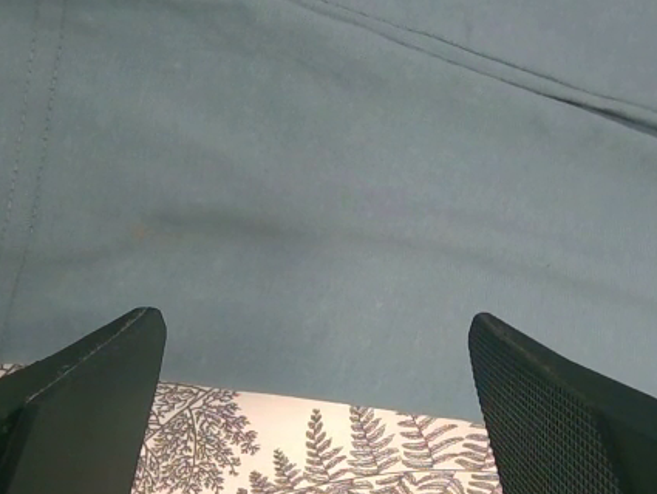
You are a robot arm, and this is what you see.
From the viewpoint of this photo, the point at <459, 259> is 22.7 cm away.
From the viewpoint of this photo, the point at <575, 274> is 24.7 cm away.
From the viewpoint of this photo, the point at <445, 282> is 22.8 cm away.
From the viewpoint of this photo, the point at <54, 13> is 16.2 cm away.
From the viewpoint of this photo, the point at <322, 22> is 18.3 cm away.
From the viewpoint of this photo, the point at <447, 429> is 25.0 cm away.
